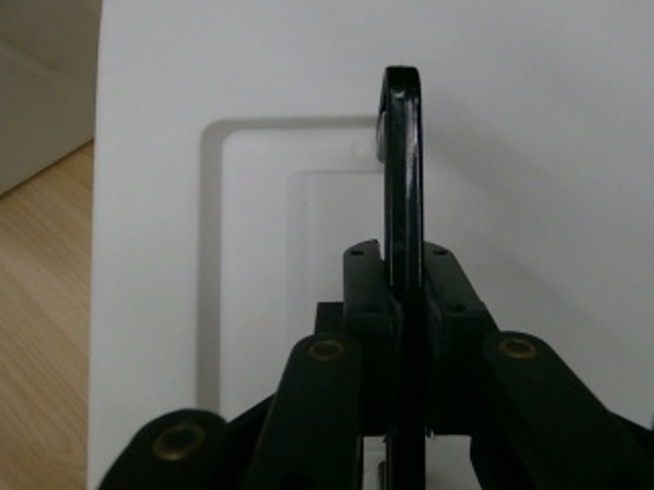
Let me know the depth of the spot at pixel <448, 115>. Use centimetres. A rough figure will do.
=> 14 cm
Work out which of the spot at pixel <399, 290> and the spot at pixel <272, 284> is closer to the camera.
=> the spot at pixel <399, 290>
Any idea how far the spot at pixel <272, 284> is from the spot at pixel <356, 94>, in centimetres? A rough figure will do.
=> 6 cm
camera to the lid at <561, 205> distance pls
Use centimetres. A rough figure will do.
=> 13 cm
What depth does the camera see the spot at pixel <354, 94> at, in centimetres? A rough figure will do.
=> 14 cm
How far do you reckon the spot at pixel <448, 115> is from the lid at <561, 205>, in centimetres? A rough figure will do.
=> 4 cm
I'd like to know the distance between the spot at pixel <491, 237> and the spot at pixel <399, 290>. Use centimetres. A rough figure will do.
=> 6 cm
